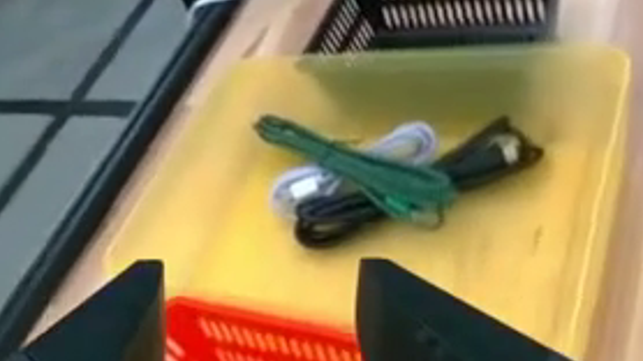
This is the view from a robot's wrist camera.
Q1. If you stretched a string from the surface at <489, 232> straight to the surface at <537, 1>, how long would it be? Reply in plain English.
A1. 18.0 centimetres or so.

Q2. If you stretched a string from the surface at <21, 3> straight to the surface at <442, 135>, how long would it be? Reply in plain English.
A2. 285.8 centimetres or so.

Q3. If you stretched a string from the surface at <287, 290> straight to the surface at <246, 102>, how long would it be? Reply in plain English.
A3. 14.4 centimetres or so.

